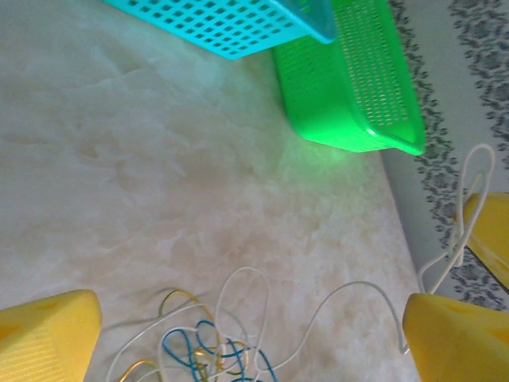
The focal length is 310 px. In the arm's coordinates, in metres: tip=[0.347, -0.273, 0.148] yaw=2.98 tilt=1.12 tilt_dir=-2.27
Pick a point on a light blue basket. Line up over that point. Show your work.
Light blue basket: at (232, 28)
Going straight down, the gripper lands at: (82, 319)
Gap right in the image: about 0.051 m
Gap up in the image: about 0.233 m
Image right, in the arm's axes = (cos(yaw), sin(yaw)) = (cos(2.98), sin(2.98)) = (-0.987, 0.161)
Image up, in the arm's axes = (-sin(yaw), cos(yaw)) = (-0.161, -0.987)
Move = gap right * image right + gap up * image up = 0.051 * (-0.987, 0.161) + 0.233 * (-0.161, -0.987) = (-0.088, -0.222) m
New position = tip + move = (0.347, -0.273) + (-0.088, -0.222) = (0.259, -0.495) m
Distance to move = sqrt((-0.088)^2 + (-0.222)^2) = 0.239 m
Lined up before the move (within 0.02 m)? 0.239 >= 0.02, so no
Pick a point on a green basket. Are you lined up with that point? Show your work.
Green basket: at (351, 99)
Going straight down, the gripper lands at: (82, 319)
Gap right in the image: about 0.163 m
Gap up in the image: about 0.198 m
Image right, in the arm's axes = (cos(yaw), sin(yaw)) = (cos(2.98), sin(2.98)) = (-0.987, 0.161)
Image up, in the arm's axes = (-sin(yaw), cos(yaw)) = (-0.161, -0.987)
Move = gap right * image right + gap up * image up = 0.163 * (-0.987, 0.161) + 0.198 * (-0.161, -0.987) = (-0.193, -0.169) m
New position = tip + move = (0.347, -0.273) + (-0.193, -0.169) = (0.154, -0.442) m
Distance to move = sqrt((-0.193)^2 + (-0.169)^2) = 0.257 m
Lined up (within 0.02 m)? 0.257 >= 0.02, so no
